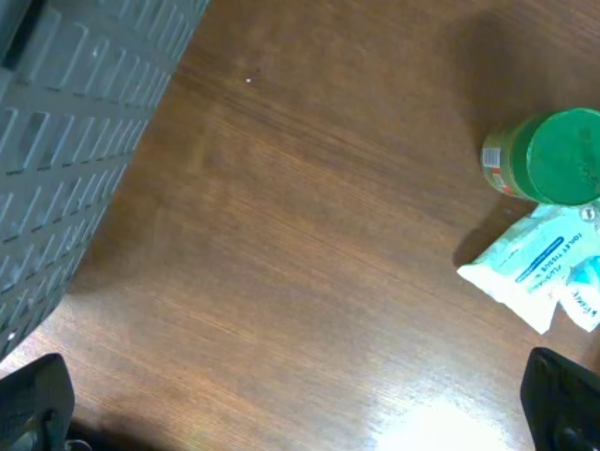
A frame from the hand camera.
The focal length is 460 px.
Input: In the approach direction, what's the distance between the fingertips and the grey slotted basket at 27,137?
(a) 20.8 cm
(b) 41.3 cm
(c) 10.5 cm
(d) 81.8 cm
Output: (c)
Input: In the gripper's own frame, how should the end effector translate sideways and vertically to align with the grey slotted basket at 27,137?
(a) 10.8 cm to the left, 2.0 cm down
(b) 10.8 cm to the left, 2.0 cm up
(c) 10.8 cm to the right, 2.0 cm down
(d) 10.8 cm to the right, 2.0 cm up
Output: (b)
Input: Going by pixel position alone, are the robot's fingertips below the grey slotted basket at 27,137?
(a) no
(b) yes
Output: (b)
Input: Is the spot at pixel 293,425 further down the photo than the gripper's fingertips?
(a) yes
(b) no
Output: (a)
